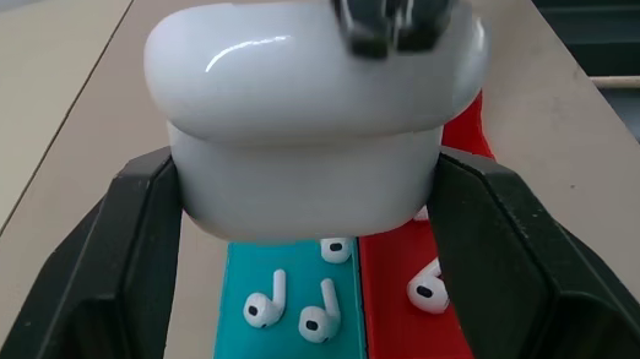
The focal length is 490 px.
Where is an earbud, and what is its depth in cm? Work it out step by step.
Position in the image: (320, 324)
Opposite edges: (306, 340), (336, 296)
Size in pixels = sqrt((336 - 306)**2 + (340 - 296)**2) = 53 px
True size ~ 2.3 cm
Distance = focal length * true size / size in pixels = 490 * 2.3 / 53 = 21.3 cm
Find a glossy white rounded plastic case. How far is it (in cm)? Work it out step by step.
Position in the image: (300, 140)
Opposite edges: (169, 125), (451, 117)
Size in pixels = sqrt((451 - 169)**2 + (125 - 117)**2) = 282 px
True size ~ 4.3 cm
Distance = focal length * true size / size in pixels = 490 * 4.3 / 282 = 7.5 cm
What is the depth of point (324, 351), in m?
0.20
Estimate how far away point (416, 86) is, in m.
0.07
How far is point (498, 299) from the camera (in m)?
0.07
